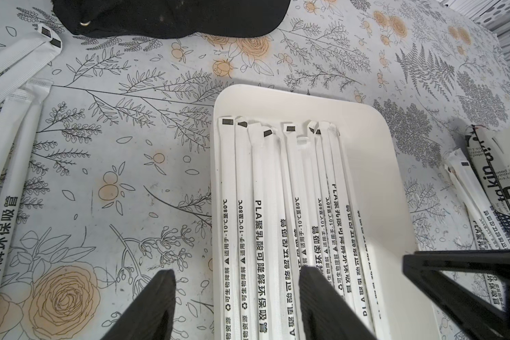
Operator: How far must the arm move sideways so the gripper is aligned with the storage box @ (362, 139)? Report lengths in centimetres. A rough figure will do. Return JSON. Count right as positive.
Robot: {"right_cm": 14}
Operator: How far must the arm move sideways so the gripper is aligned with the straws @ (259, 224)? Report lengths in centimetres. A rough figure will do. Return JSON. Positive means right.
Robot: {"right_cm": 2}
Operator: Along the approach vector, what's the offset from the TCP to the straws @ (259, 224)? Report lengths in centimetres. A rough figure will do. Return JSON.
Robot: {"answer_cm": 8}
